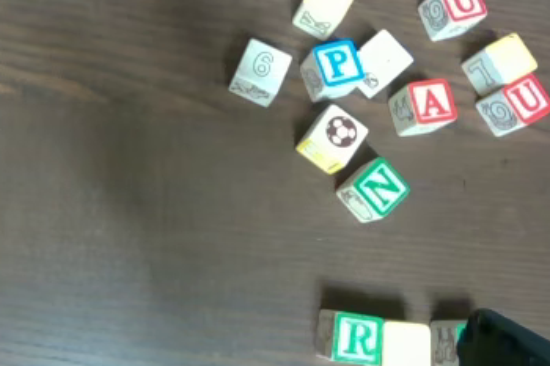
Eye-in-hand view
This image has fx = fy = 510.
### As the wrist camera sees it, which direction, right or left, takes the gripper away from contact with the green-lettered stray cube at (x=371, y=192)?
[a] right
[b] left
b

### Measuring distance in pixels from the image's bottom edge, which of the green-lettered stray cube at (x=371, y=192) or the red-lettered cube at (x=425, y=110) is closer?
[a] the green-lettered stray cube
[b] the red-lettered cube
a

### If the green-lettered stray cube at (x=371, y=192) were pushed to the right in the image, would it end up nearer the photo's centre?
[a] yes
[b] no
b

